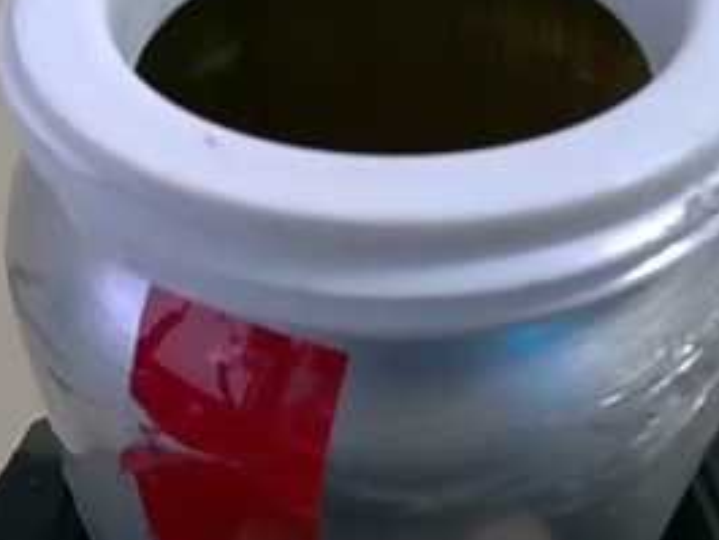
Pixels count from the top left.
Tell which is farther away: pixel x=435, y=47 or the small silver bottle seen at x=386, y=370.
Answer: Pixel x=435, y=47 is more distant.
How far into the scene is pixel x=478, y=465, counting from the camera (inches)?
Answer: Roughly 2.6 in.
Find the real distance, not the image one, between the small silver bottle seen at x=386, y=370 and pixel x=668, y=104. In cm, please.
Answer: It's about 2.3 cm.
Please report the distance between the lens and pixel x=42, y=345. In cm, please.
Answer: The depth is 7.3 cm.
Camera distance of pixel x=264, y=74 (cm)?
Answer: About 9.3 cm from the camera.
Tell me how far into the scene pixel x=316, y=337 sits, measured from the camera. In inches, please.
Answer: The depth is 2.4 in.
